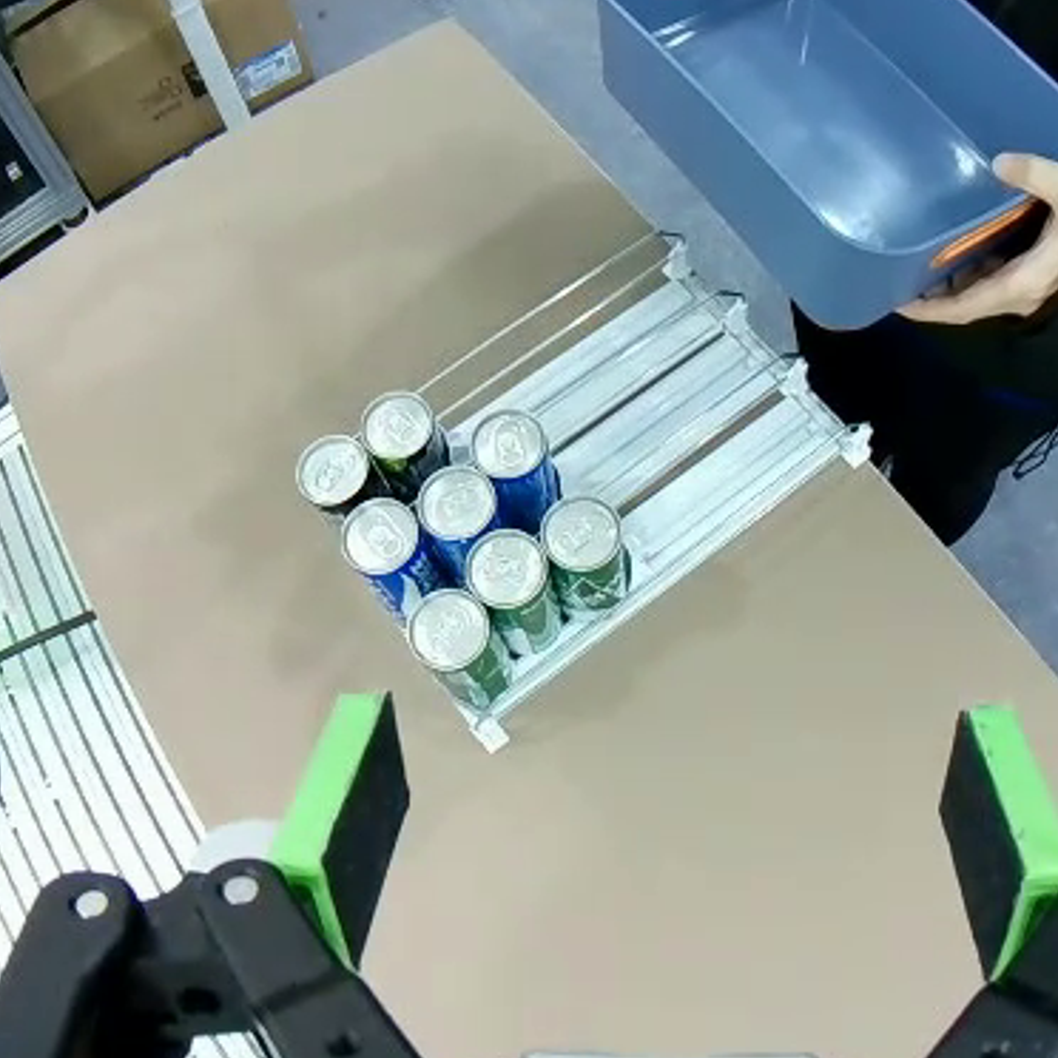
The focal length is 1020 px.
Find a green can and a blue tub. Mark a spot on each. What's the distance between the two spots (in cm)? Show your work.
Green can: at (453, 641), depth ~ 61.2 cm
Blue tub: at (809, 72), depth ~ 66.9 cm
Difference across the image ~ 44.1 cm
Depth difference = 66.9 - 61.2 = 5.7 cm
Distance = sqrt(difference across the image**2 + depth difference**2) = sqrt(44.1**2 + 5.7**2) = 44.5 cm
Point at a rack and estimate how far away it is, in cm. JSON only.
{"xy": [675, 422], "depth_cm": 82.7}
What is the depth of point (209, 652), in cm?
74.8
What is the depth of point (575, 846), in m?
0.690
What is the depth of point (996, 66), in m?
0.583
